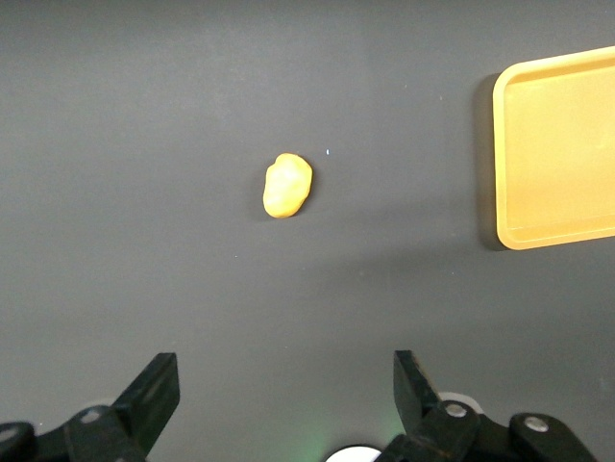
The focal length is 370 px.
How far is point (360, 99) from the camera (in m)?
0.535
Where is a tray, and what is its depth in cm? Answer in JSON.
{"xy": [553, 103], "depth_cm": 52.7}
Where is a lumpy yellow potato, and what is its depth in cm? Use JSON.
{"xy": [289, 175], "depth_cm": 52.0}
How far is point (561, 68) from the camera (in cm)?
49.7
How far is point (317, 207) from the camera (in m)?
0.582
